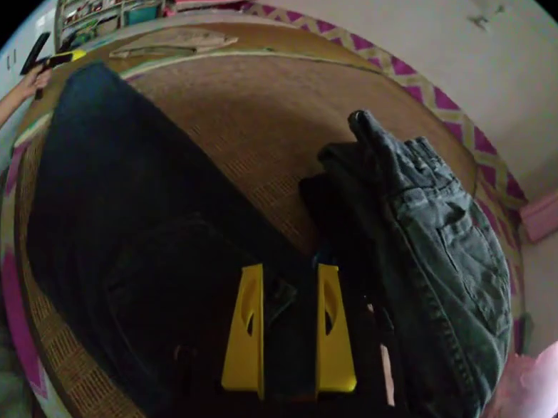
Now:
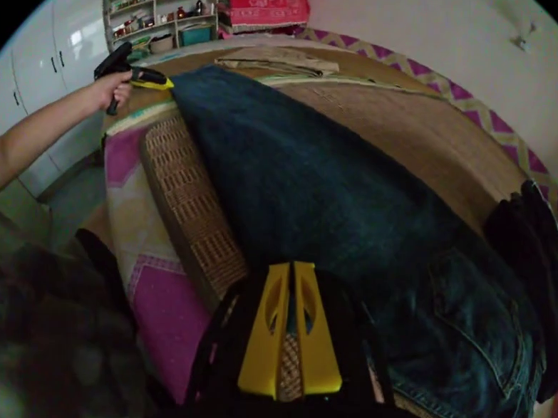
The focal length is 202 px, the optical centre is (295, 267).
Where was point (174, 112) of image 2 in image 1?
[50, 120]
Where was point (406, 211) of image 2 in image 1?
[167, 184]
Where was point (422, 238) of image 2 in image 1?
[170, 213]
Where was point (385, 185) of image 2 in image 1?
[160, 159]
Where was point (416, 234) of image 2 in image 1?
[163, 209]
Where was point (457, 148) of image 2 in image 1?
[347, 109]
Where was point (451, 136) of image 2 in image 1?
[350, 98]
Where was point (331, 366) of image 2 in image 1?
on the gripper
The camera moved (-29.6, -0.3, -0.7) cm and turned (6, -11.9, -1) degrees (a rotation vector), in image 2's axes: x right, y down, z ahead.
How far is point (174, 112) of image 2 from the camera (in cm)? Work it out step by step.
In image 1: (50, 120)
Lens distortion: too large to triangulate
Estimated depth ≈ 34.7 cm
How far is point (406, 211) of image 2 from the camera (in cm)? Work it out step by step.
In image 1: (167, 184)
Lens distortion: too large to triangulate
Estimated depth ≈ 28.3 cm
